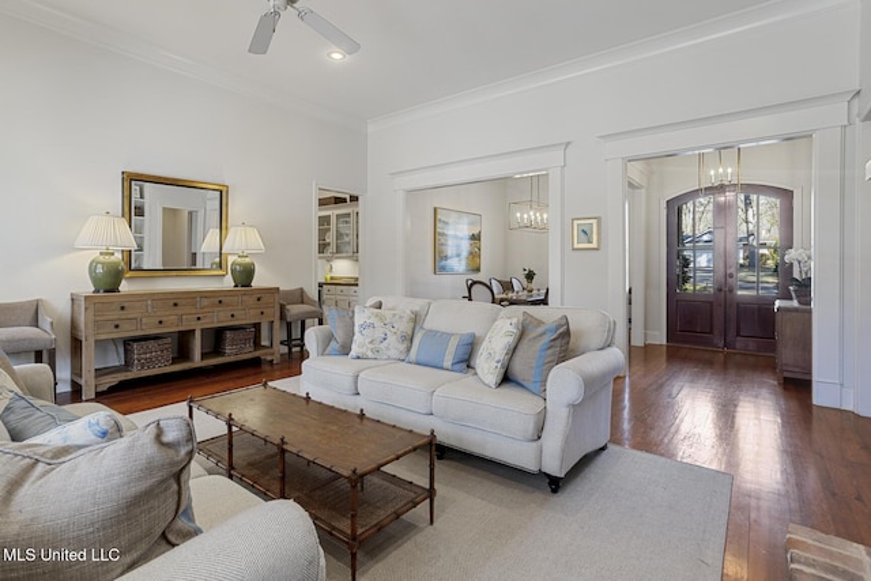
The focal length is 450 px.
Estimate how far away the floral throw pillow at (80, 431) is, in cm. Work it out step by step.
Edges: (27, 443), (119, 420)
Physical span: about 18.5 cm
Apparent span = sqrt((119 - 27)^2 + (443 - 420)^2) = 95 px
Depth = focal length * physical span / apparent span = 450 * 18.5 / 95 = 87.6 cm
